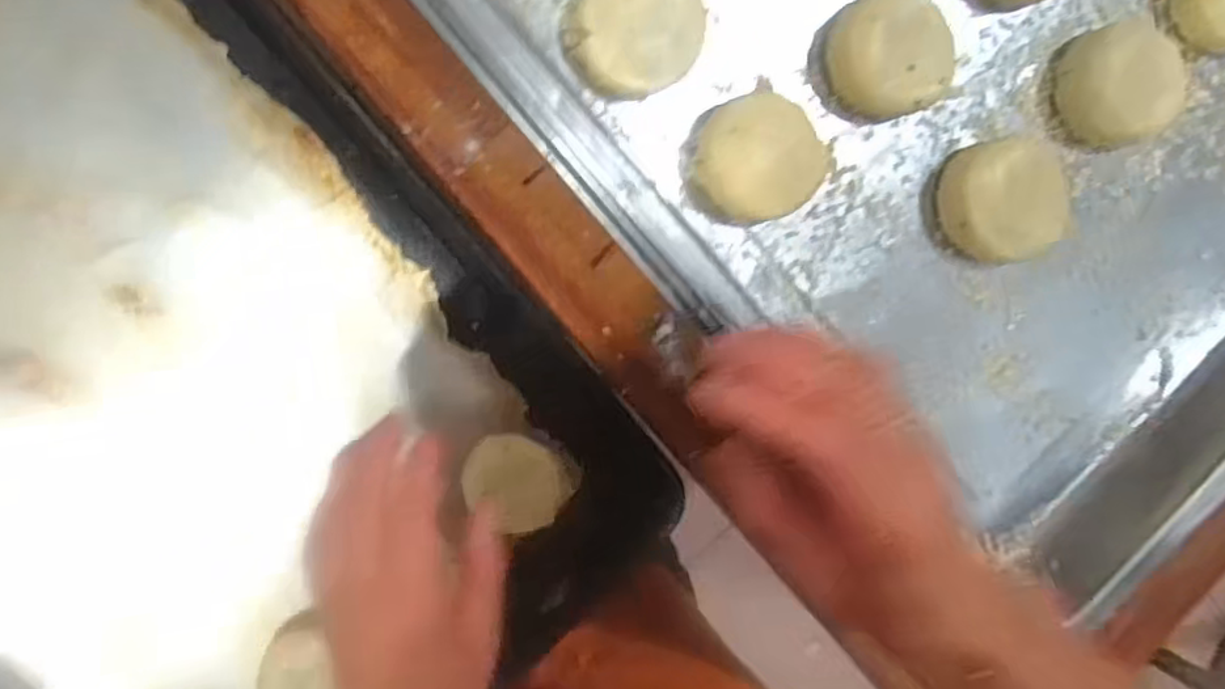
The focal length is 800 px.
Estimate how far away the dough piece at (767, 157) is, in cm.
37.4
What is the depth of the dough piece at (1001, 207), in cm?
39.5
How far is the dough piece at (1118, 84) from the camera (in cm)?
40.3
